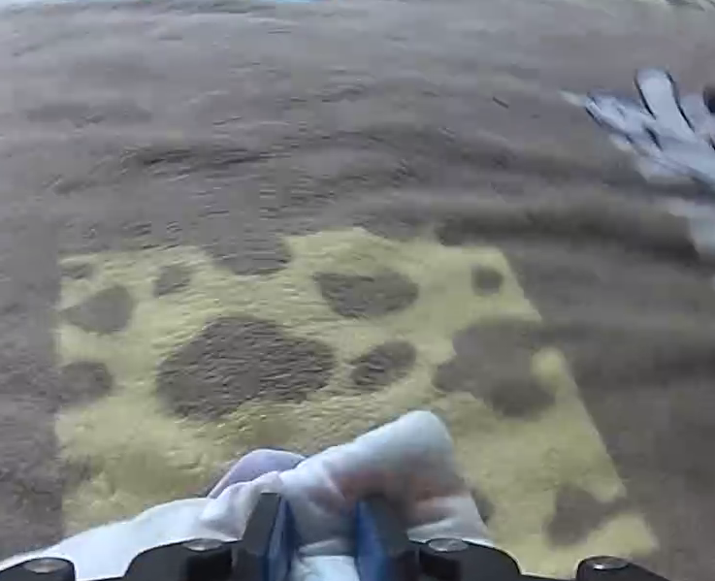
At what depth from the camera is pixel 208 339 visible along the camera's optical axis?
189 mm

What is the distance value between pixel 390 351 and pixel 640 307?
0.085 metres

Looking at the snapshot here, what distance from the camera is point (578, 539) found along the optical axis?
155mm

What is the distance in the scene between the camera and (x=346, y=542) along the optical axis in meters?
0.122

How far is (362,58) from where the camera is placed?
0.332 meters

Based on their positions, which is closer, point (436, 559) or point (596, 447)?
point (436, 559)

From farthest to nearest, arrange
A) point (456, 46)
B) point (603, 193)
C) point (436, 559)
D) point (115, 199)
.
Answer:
1. point (456, 46)
2. point (603, 193)
3. point (115, 199)
4. point (436, 559)

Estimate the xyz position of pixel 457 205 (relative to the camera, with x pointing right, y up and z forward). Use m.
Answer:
(0.034, 0.030, 0.247)

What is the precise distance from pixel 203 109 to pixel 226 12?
0.391 ft

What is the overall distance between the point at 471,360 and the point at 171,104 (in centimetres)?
16.8

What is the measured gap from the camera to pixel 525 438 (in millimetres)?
176

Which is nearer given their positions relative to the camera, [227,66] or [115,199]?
[115,199]

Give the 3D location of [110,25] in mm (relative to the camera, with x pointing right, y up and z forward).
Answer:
(-127, 142, 347)

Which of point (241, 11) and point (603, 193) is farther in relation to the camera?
point (241, 11)

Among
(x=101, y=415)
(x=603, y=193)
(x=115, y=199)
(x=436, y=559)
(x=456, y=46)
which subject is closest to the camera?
(x=436, y=559)

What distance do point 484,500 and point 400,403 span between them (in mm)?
33

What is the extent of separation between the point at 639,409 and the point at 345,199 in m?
0.117

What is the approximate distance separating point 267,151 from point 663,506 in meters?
0.178

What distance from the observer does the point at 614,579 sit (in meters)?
0.087

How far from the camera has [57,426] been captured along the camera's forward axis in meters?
0.160

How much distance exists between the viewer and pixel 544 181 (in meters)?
0.265

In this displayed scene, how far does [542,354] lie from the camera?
0.652ft

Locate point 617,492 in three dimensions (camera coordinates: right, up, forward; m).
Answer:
(0.065, -0.048, 0.165)
